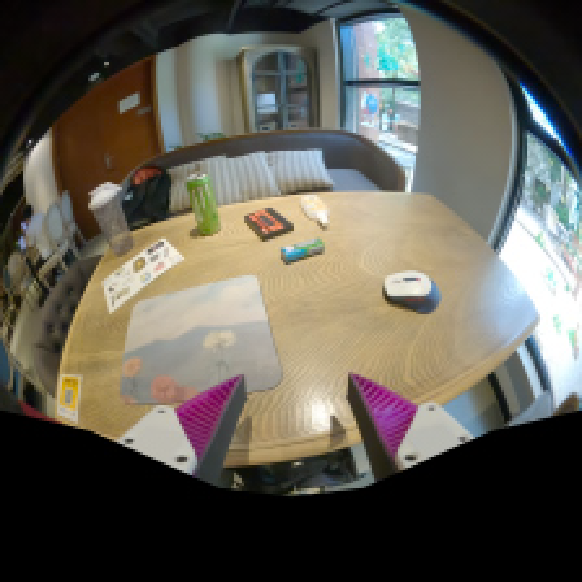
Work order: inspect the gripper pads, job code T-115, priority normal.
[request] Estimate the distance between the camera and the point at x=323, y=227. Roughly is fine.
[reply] Approximately 516 mm.
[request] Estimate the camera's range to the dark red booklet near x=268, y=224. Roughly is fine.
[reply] Approximately 506 mm.
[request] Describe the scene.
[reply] A gripper with two purple-lined fingers faces a table holding a floral mat, a computer mouse, a green can, a lidded cup, a sheet of stickers and a few small items. Behind the table is a curved sofa with striped cushions. There are large windows on the right and a brown door on the left.
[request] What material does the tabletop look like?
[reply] Wood
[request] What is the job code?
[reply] The job code is T-115.
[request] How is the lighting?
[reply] Bright daylight from the windows
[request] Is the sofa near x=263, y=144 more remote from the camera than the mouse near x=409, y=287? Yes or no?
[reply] Yes.
